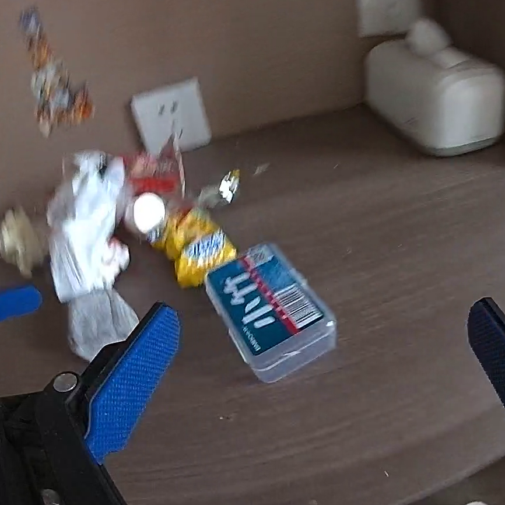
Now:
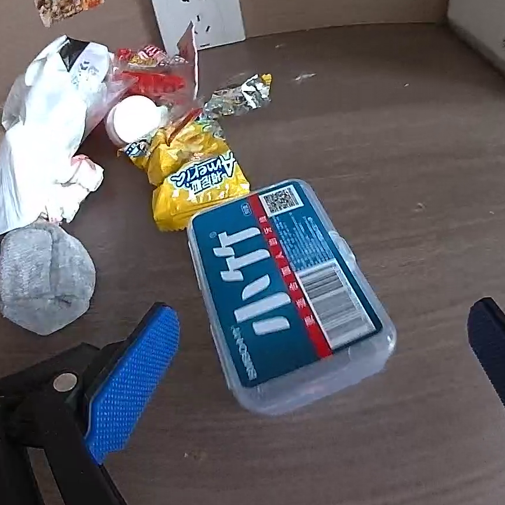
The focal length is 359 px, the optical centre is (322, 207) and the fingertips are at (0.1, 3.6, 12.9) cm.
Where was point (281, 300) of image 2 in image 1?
[267, 308]
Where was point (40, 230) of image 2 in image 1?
[99, 294]
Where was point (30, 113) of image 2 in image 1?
[78, 213]
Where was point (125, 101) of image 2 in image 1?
[139, 200]
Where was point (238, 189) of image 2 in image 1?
[230, 254]
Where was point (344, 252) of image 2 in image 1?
[300, 279]
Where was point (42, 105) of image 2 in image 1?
[86, 207]
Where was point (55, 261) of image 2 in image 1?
[114, 312]
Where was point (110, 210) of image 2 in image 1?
[138, 279]
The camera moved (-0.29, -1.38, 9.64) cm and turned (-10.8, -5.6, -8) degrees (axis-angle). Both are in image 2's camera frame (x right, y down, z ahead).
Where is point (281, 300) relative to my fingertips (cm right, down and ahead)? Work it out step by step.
Match in image 1: (267, 308)
Lens distortion: small
Without the rotation = (267, 308) rotated by (10.8, 5.6, 8) degrees = (295, 232)
Disparity in y = 232 − 300 = -68 px
Pixels from centre = 232 − 207 = 25 px
Depth = (focal length × move down − pixels from centre × move ahead) ÷ disparity = (359 × (-1.38) − 25 × 9.64) ÷ (-68) = (-495.42 − 241) ÷ (-68) = -736.42 ÷ (-68) = 10.8 cm
Right of the camera = (x − centre x) × depth ÷ focal length = (281 − 322) × 10.8 ÷ 359 = -1.2 cm
Down from the camera = (y − centre y) × depth ÷ focal length = (300 − 207) × 10.8 ÷ 359 = 2.8 cm
From the fingertips = (right, down, depth) − fingertips = (-1.2, 2.8, 10.8) − (0.1, 3.6, 12.9) = (-1.3, -0.8, -2.1) cm
Between the fingers? maybe
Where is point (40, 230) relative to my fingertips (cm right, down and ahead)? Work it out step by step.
Match in image 1: (99, 294)
Lens distortion: too large to triangulate
Depth by eye ≈ 13.2 cm
Right of the camera ≈ -13.5 cm
Down from the camera ≈ 1.1 cm
From the fingertips = (right, down, depth) − fingertips = (-13.5, 1.1, 13.2) − (0.1, 3.6, 12.9) = (-13.6, -2.5, 0.3) cm
Between the fingers? no
